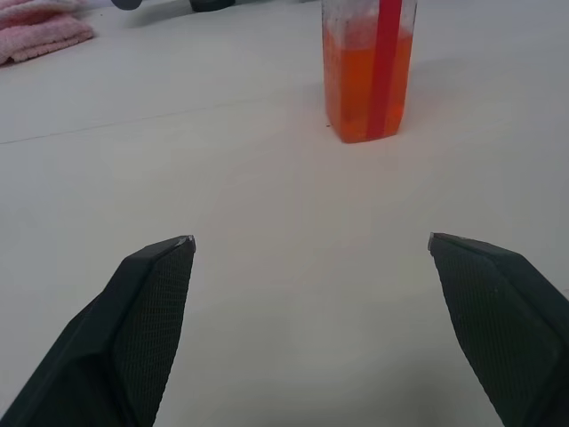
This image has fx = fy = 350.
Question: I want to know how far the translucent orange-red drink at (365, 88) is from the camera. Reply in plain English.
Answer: From the lens, the translucent orange-red drink at (365, 88) is about 20.2 cm away.

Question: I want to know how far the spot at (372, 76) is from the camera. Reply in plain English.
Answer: From the lens, the spot at (372, 76) is about 19.6 cm away.

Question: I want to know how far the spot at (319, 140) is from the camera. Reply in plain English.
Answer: From the lens, the spot at (319, 140) is about 23.7 cm away.

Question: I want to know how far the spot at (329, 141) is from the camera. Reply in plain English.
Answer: From the lens, the spot at (329, 141) is about 23.5 cm away.

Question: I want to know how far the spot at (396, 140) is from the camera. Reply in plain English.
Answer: From the lens, the spot at (396, 140) is about 22.7 cm away.

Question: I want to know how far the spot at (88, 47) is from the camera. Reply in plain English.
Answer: From the lens, the spot at (88, 47) is about 44.4 cm away.

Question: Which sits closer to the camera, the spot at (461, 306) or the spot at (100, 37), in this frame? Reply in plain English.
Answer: In this photo, of the spot at (461, 306) and the spot at (100, 37), the one closer to the camera is the spot at (461, 306).

